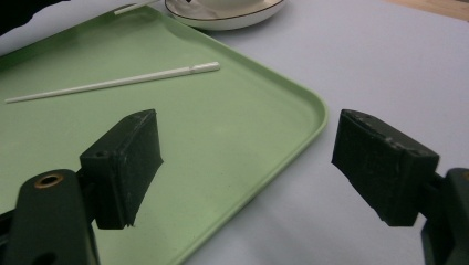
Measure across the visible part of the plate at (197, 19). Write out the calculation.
Real size: about 12.5 cm
Opposite edges: (174, 15), (271, 15)
Size in pixels = 271 - 174 = 97 px
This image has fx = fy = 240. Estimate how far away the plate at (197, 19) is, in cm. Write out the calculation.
Distance = focal length * real size / size in pixels = 240 * 12.5 / 97 = 30.9 cm
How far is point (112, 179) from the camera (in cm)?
7.3
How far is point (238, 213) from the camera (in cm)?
16.5
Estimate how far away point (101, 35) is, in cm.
35.3
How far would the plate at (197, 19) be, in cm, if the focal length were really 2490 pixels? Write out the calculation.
Distance = focal length * real size / size in pixels = 2490 * 12.5 / 97 = 320.9 cm
